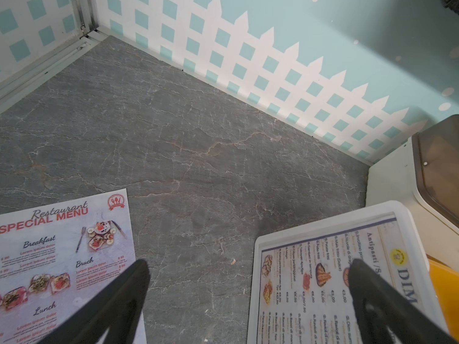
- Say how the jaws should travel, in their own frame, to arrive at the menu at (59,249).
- Left: 224 millimeters; down: 117 millimeters; forward: 109 millimeters
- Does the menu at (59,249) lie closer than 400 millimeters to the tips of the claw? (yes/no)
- Yes
